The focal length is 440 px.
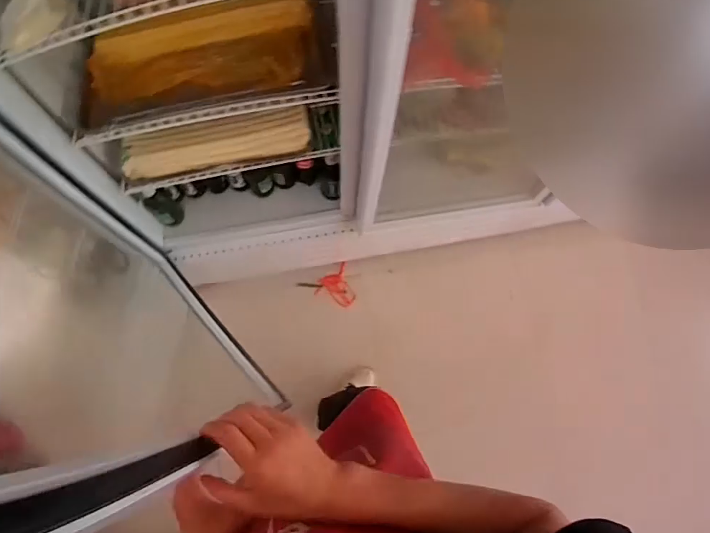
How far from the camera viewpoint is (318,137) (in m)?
1.016

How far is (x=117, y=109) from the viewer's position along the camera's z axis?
0.706 metres

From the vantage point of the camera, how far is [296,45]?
0.734 meters

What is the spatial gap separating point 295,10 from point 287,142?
28.1 cm

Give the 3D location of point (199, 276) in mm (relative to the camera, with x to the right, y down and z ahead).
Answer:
(-459, 32, 1253)

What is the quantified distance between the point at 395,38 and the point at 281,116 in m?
0.420

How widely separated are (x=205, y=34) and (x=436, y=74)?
0.443 m

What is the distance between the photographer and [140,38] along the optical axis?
2.342ft

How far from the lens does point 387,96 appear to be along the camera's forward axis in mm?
650

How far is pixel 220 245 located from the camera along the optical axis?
4.065ft

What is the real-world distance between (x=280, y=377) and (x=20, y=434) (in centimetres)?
110.8

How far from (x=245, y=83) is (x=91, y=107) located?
0.312 m

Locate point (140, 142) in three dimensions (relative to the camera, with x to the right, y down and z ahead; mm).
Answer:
(-451, -265, 830)

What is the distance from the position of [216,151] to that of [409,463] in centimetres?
72.3

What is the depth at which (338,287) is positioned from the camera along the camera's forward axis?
1.521m

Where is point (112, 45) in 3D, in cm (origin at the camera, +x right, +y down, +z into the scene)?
(-47.2, -44.6, 70.2)

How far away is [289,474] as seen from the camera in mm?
360

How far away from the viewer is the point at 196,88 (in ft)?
2.344
